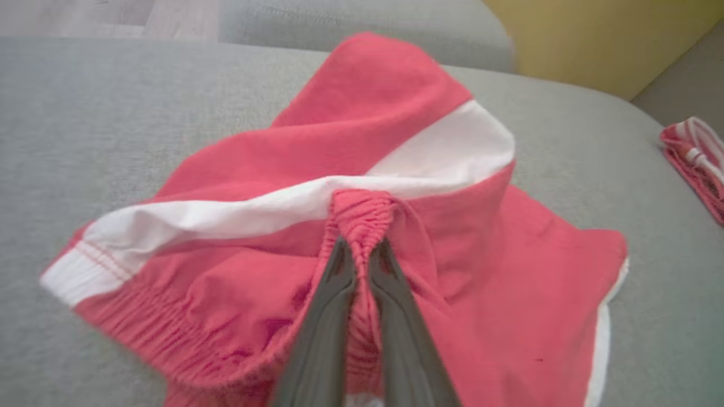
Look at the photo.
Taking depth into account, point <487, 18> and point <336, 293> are 70.8 cm apart.
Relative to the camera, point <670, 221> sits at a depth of 24.1 cm.
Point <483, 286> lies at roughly 14.7 cm from the camera.
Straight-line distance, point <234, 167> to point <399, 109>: 7.8 cm.
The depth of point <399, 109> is 11.5 cm.
